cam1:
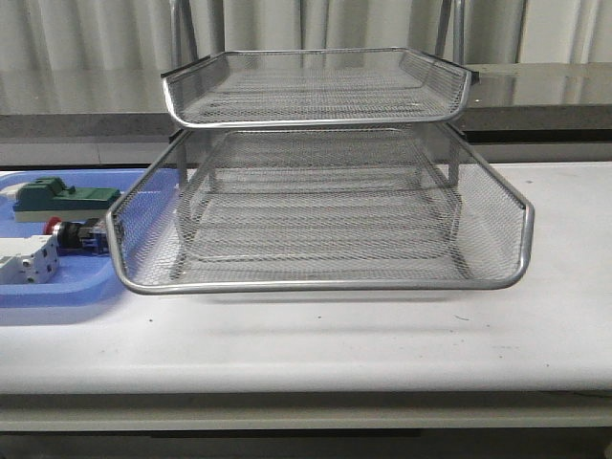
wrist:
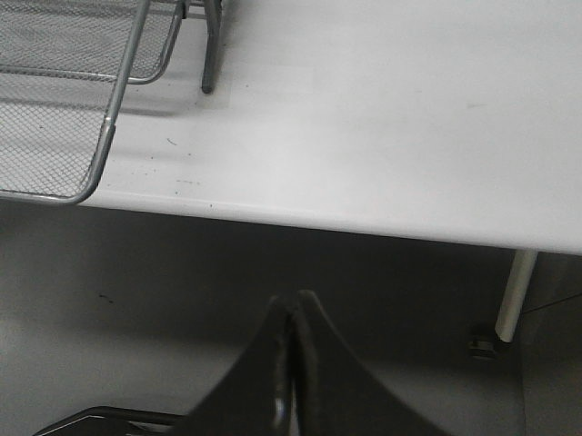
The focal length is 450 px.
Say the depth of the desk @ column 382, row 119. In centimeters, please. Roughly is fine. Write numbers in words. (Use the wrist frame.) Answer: Forty centimetres.
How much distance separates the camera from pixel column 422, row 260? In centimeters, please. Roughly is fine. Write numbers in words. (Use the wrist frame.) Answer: One hundred eleven centimetres.
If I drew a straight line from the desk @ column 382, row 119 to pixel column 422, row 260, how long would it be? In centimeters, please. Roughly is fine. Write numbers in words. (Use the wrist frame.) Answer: Seventy-seven centimetres.
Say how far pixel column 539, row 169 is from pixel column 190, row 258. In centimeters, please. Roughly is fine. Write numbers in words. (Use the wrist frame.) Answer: Eighty-nine centimetres.
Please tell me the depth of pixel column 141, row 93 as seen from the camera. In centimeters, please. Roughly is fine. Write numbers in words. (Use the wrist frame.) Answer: Forty-two centimetres.
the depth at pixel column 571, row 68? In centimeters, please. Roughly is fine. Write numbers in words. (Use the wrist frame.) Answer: Forty-two centimetres.
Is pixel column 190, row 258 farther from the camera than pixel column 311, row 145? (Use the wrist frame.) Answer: Yes.
